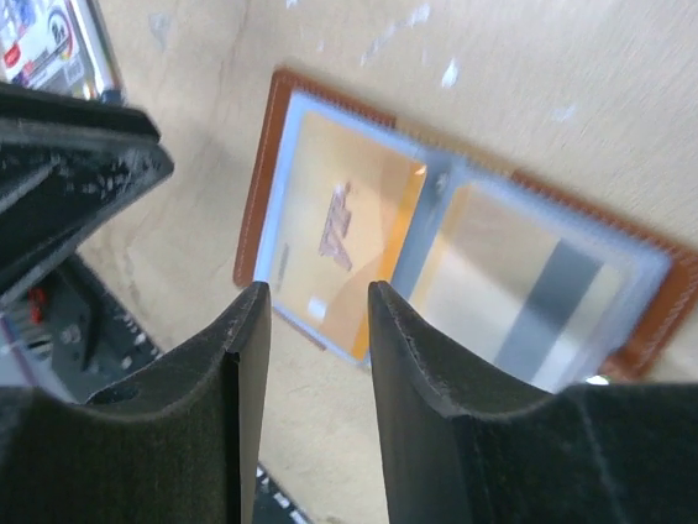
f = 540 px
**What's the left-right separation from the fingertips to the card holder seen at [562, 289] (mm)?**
About 69 millimetres to the right.

